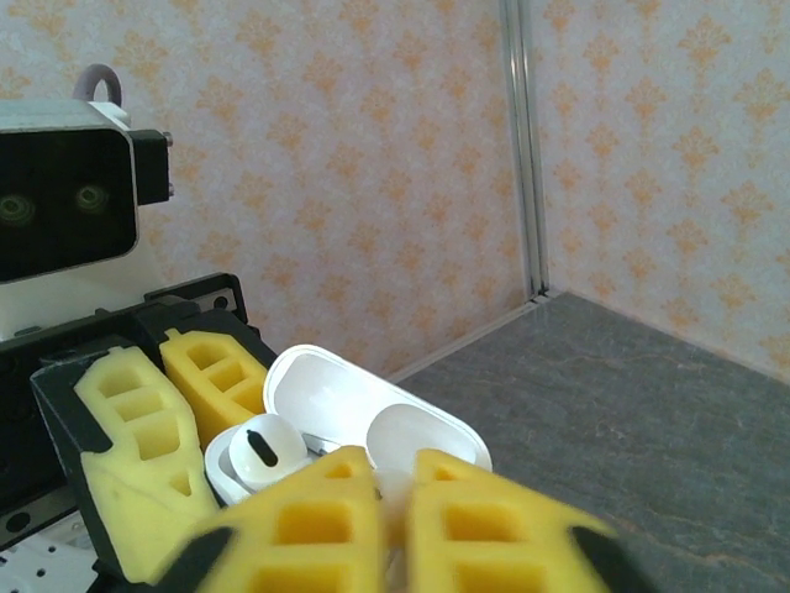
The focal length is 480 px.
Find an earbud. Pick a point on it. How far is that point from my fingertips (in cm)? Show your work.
Where the fingertips would meet: at (401, 474), depth ≈ 9.3 cm
Earbud: at (267, 450), depth ≈ 10.6 cm
Forward = object depth - fingertip depth = 10.6 - 9.3 = 1.3 cm
Right of the fingertips ≈ -3.0 cm
Down from the fingertips ≈ 0.0 cm
Distance = sqrt(forward^2 + right^2 + down^2) = sqrt(1.3^2 + (-3.0)^2 + 0.0^2) = 3.3 cm
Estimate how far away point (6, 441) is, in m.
0.138
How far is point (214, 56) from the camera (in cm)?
58.9
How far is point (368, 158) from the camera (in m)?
0.734
